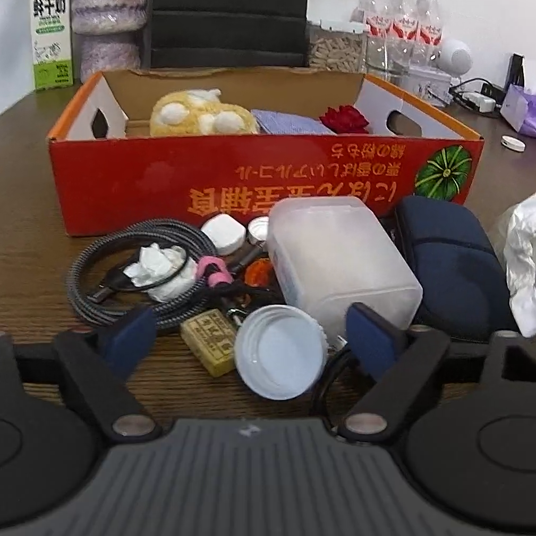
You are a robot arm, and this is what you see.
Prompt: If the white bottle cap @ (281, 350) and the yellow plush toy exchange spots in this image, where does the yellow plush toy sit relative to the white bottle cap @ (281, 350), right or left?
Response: Right.

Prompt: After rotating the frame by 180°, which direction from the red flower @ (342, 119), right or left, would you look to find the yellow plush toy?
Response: Right.

